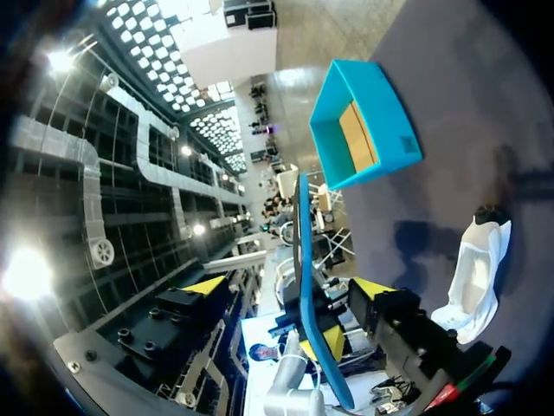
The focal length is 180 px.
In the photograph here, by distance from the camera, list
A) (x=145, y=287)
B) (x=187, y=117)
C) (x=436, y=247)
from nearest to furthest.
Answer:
1. (x=436, y=247)
2. (x=145, y=287)
3. (x=187, y=117)

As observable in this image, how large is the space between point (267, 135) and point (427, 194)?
25.652 ft

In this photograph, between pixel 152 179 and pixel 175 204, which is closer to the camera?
pixel 152 179

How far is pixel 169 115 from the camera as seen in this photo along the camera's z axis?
5.359 meters

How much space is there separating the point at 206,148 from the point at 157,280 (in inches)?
235.63

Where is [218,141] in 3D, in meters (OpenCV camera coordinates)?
(-3.188, -3.220, 7.359)

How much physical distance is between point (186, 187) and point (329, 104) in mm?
6956

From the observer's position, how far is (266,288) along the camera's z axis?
5.513 meters

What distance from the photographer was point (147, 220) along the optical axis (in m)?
4.220

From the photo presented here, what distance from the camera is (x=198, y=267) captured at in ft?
20.387

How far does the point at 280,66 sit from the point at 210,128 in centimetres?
447.4

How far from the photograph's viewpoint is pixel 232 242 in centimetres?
785.8

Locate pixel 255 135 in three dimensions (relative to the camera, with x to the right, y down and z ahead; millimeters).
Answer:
(-1443, -3342, 7297)

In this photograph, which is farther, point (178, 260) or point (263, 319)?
point (178, 260)

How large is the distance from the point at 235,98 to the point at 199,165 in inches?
129.44

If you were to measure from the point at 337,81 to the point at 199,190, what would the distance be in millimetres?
7558

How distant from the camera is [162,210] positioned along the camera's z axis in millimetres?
5006

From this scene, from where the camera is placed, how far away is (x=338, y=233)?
9.985 feet

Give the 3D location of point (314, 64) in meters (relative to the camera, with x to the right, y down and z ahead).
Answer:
(0.398, -2.327, 2.142)

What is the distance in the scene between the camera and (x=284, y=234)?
11.287 feet

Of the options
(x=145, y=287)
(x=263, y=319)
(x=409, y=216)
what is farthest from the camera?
(x=145, y=287)

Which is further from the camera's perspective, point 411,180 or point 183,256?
point 183,256

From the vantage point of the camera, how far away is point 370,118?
0.320 m
